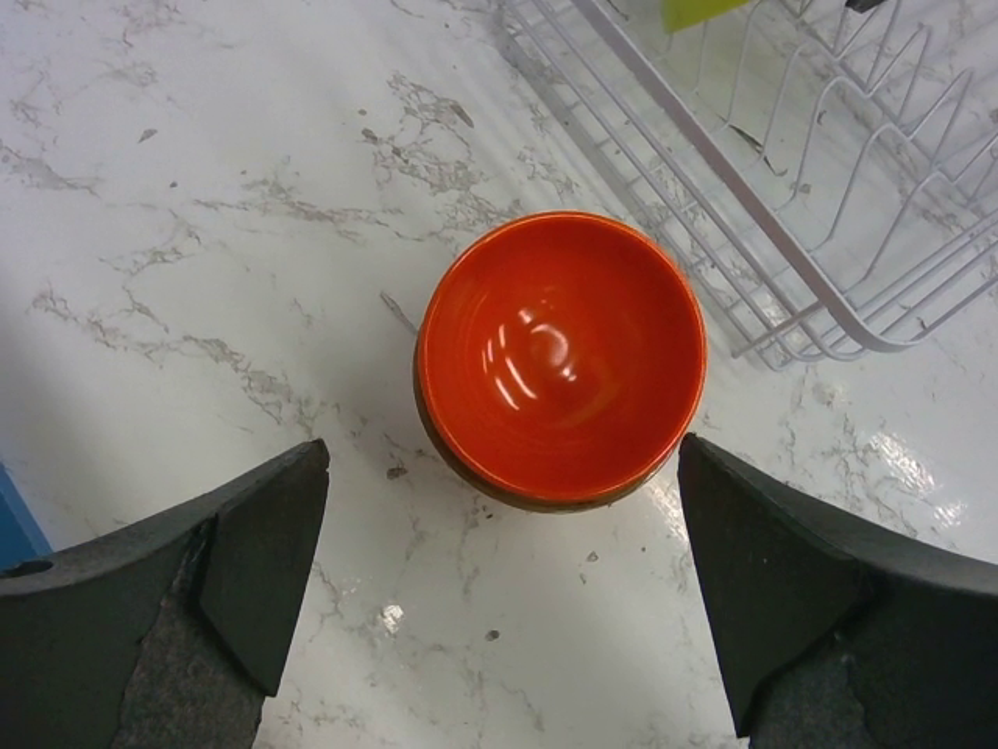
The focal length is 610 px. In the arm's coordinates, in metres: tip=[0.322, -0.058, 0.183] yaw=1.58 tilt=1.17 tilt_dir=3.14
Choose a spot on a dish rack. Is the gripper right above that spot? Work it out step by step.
Dish rack: pixel (799, 144)
Where the gripper would land: (495, 491)
Offset right in the picture ≈ 0.196 m
Offset up in the picture ≈ 0.229 m
Picture right, in the arm's axes = (cos(yaw), sin(yaw)) = (cos(1.58), sin(1.58)) = (-0.009, 1.000)
Picture up, in the arm's axes = (-sin(yaw), cos(yaw)) = (-1.000, -0.009)
Move = offset right × picture right + offset up × picture up = 0.196 × (-0.009, 1.000) + 0.229 × (-1.000, -0.009) = (-0.231, 0.194) m
Goal = tip + move = (0.322, -0.058) + (-0.231, 0.194) = (0.091, 0.136) m
Length of the move = √((-0.231)² + 0.194²) = 0.302 m
Lined up (within 0.02 m)? 0.302 ≥ 0.02, so no
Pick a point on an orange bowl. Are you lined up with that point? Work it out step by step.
Orange bowl: pixel (563, 347)
Where the gripper would land: (495, 491)
Offset right in the picture ≈ 0.030 m
Offset up in the picture ≈ 0.062 m
Picture right, in the arm's axes = (cos(yaw), sin(yaw)) = (cos(1.58), sin(1.58)) = (-0.009, 1.000)
Picture up, in the arm's axes = (-sin(yaw), cos(yaw)) = (-1.000, -0.009)
Move = offset right × picture right + offset up × picture up = 0.030 × (-0.009, 1.000) + 0.062 × (-1.000, -0.009) = (-0.062, 0.029) m
Goal = tip + move = (0.322, -0.058) + (-0.062, 0.029) = (0.260, -0.029) m
Length of the move = √((-0.062)² + 0.029²) = 0.068 m
Lined up (within 0.02 m)? 0.068 ≥ 0.02, so no
